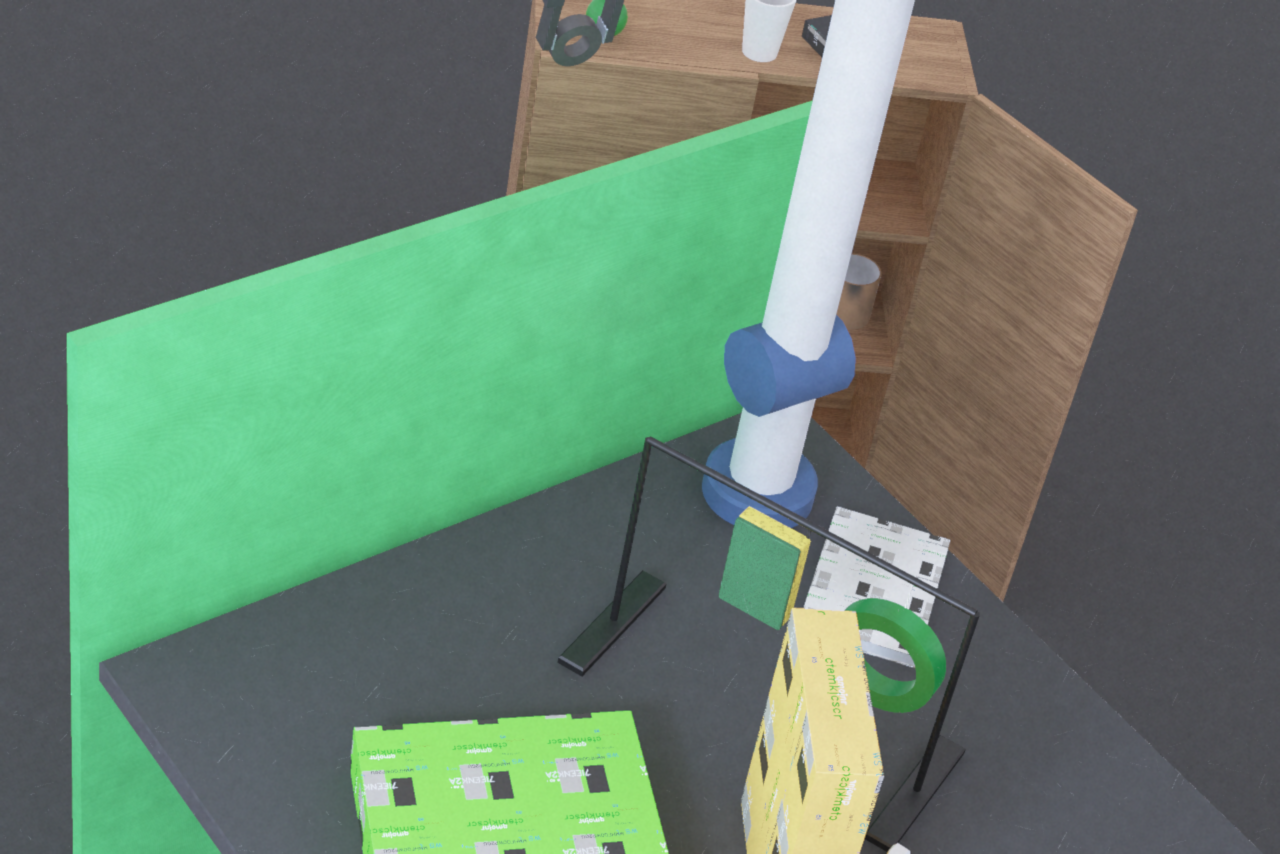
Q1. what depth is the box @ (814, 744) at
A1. Roughly 2.11 m.

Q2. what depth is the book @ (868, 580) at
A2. Roughly 2.63 m.

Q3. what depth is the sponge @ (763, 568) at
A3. Roughly 2.36 m.

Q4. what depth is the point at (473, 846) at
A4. Roughly 2.25 m.

